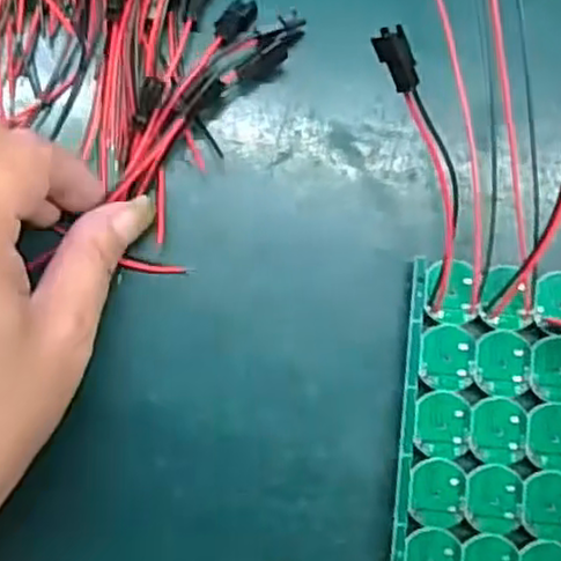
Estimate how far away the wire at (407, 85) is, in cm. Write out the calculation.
Edges: (384, 26), (444, 298)
True size ~ 8.5 cm
Size in the image = sqrt((444 - 384)**2 + (298 - 26)**2) = 279 px
Focal length ~ 780 px
Distance from the camera = focal length * true size / size in the image = 780 * 8.5 / 279 = 23.8 cm
